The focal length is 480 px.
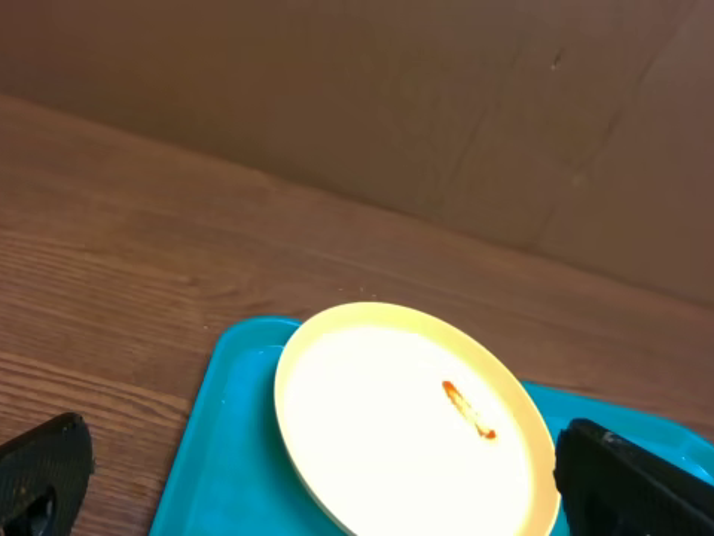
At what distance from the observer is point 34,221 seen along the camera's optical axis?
0.37 m

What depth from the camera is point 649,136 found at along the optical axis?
0.58m

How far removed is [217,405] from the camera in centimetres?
28.6

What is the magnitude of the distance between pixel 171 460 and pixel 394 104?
45.3cm

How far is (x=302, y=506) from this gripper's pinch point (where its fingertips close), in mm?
188

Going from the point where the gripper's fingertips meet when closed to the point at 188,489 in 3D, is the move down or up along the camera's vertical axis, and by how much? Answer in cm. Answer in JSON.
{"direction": "down", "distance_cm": 7.7}

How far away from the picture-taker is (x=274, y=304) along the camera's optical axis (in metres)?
0.39

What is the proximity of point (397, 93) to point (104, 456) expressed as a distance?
0.47m

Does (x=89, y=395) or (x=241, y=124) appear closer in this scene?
(x=89, y=395)

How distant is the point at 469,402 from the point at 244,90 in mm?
428

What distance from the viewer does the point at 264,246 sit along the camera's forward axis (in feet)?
1.51

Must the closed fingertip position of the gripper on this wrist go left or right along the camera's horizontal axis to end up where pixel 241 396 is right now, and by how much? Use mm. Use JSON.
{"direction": "left", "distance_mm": 66}

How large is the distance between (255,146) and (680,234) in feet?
1.86

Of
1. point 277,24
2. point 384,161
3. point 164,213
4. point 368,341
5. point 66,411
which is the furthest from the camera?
point 384,161

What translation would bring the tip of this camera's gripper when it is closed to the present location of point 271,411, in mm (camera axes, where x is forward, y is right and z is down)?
(204, -46, 56)

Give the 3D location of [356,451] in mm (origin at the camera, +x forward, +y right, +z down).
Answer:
(287, -1, 109)

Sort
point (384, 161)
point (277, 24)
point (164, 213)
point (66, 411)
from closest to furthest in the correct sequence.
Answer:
point (66, 411) → point (164, 213) → point (277, 24) → point (384, 161)

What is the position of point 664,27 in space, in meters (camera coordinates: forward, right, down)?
(0.519, 0.317, -0.249)

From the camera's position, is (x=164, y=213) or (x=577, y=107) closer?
(x=164, y=213)

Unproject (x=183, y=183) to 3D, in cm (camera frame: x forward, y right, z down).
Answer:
(50.7, -18.7, -9.0)

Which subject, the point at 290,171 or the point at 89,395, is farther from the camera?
the point at 290,171

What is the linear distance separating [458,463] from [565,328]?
275mm

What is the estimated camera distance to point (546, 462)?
31.2 centimetres

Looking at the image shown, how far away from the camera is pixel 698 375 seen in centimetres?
53.8

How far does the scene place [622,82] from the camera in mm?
550

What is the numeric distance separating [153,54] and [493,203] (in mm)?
450

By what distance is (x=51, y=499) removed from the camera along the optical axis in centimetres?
7.9
